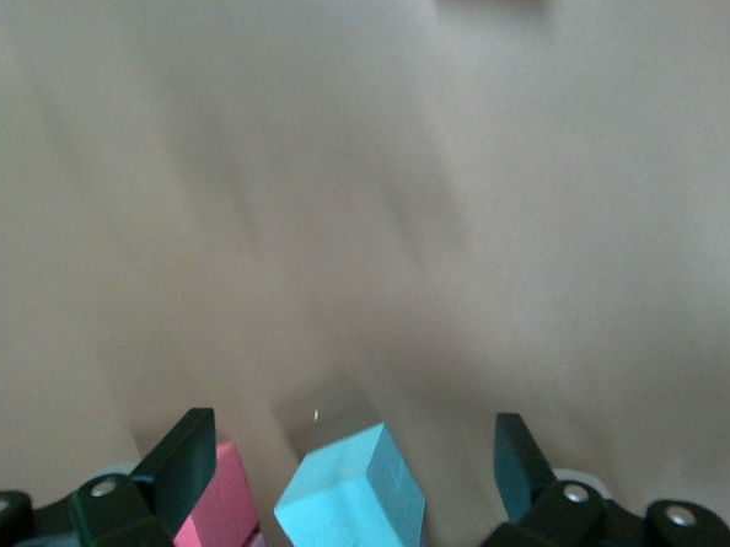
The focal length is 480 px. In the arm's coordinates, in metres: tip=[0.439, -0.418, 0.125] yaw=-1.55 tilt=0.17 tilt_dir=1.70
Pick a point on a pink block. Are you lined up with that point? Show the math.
Pink block: at (223, 521)
Where the gripper would land: (406, 333)
Offset right in the image ≈ -0.113 m
Offset up in the image ≈ -0.114 m
Image right, in the arm's axes = (cos(yaw), sin(yaw)) = (cos(-1.55), sin(-1.55)) = (0.021, -1.000)
Image up, in the arm's axes = (-sin(yaw), cos(yaw)) = (1.000, 0.021)
Move = offset right × image right + offset up × image up = -0.113 × (0.021, -1.000) + (-0.114) × (1.000, 0.021) = (-0.116, 0.111) m
Goal = tip + move = (0.439, -0.418) + (-0.116, 0.111) = (0.323, -0.307) m
Length of the move = √((-0.116)² + 0.111²) = 0.161 m
Lined up (within 0.02 m)? 0.161 ≥ 0.02, so no
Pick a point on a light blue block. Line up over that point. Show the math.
Light blue block: at (353, 494)
Where the gripper would land: (406, 333)
Offset right in the image ≈ -0.023 m
Offset up in the image ≈ -0.073 m
Image right, in the arm's axes = (cos(yaw), sin(yaw)) = (cos(-1.55), sin(-1.55)) = (0.021, -1.000)
Image up, in the arm's axes = (-sin(yaw), cos(yaw)) = (1.000, 0.021)
Move = offset right × image right + offset up × image up = -0.023 × (0.021, -1.000) + (-0.073) × (1.000, 0.021) = (-0.073, 0.021) m
Goal = tip + move = (0.439, -0.418) + (-0.073, 0.021) = (0.366, -0.397) m
Length of the move = √((-0.073)² + 0.021²) = 0.076 m
Lined up to begin with (within 0.02 m)? 0.076 ≥ 0.02, so no
